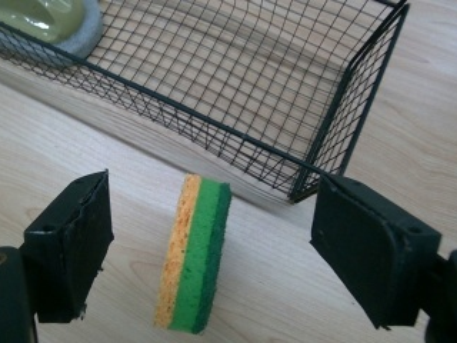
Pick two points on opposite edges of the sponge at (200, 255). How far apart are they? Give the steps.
True span ≈ 2.5 cm
Endpoints: (168, 249), (219, 259)
Apparent span = sqrt((219 - 168)^2 + (259 - 249)^2) = 52 px
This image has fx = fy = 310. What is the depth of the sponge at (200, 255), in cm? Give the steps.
Distance = focal length * true span / apparent span = 310 * 2.5 / 52 = 14.9 cm
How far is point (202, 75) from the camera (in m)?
0.287
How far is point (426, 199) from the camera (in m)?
0.250
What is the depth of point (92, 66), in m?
0.202
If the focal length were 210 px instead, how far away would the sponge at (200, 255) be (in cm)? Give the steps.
Distance = focal length * true span / apparent span = 210 * 2.5 / 52 = 10.1 cm
